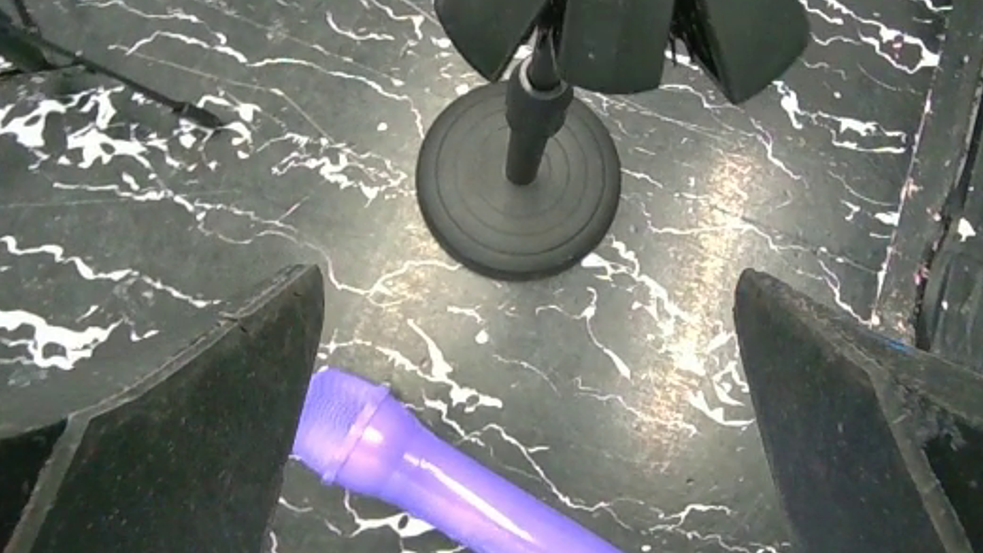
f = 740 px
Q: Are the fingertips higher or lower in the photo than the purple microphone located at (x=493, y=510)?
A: higher
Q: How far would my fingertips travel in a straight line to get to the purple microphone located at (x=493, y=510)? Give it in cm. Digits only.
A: 22.5
